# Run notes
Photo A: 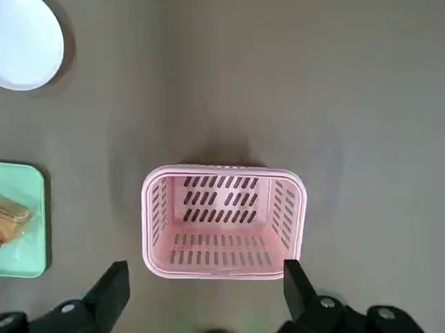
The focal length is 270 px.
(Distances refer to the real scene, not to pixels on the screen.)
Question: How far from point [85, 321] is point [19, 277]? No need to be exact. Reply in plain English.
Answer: Estimated: 70cm.

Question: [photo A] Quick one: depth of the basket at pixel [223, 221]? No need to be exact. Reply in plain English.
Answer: 62cm.

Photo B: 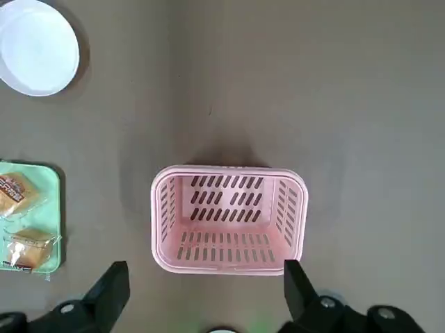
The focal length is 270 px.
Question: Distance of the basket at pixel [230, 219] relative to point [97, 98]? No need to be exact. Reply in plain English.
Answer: approx 40cm

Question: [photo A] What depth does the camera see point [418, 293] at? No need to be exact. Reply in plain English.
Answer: The camera is 67cm from point [418, 293].

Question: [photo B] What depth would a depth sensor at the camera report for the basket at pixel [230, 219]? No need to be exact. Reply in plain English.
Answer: I'd estimate 64cm.

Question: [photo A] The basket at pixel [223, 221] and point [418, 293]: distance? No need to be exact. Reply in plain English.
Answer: Just about 53cm.

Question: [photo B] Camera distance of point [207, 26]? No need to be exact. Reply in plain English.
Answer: Its depth is about 55cm.

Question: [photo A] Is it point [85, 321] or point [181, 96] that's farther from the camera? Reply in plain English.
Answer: It's point [181, 96].

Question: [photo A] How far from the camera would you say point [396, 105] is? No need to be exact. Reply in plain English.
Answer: Around 57cm.

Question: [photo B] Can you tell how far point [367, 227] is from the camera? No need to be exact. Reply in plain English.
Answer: Approximately 64cm.

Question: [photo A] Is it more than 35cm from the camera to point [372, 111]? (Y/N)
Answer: Y

